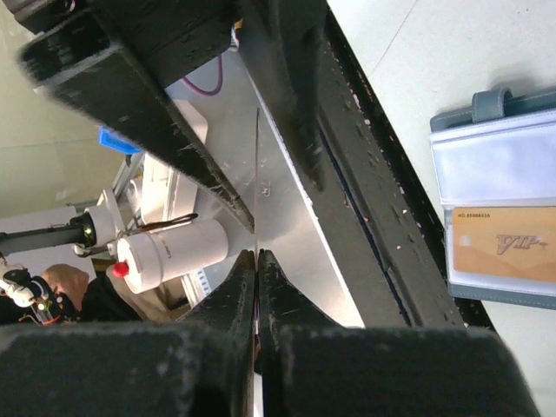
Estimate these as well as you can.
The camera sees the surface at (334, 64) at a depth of 39.3 centimeters.
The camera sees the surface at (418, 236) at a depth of 36.2 centimeters.
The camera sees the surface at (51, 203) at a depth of 183.6 centimeters.
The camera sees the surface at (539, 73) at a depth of 26.8 centimeters.
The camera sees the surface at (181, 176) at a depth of 62.8 centimeters.
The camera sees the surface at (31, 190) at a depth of 169.6 centimeters.
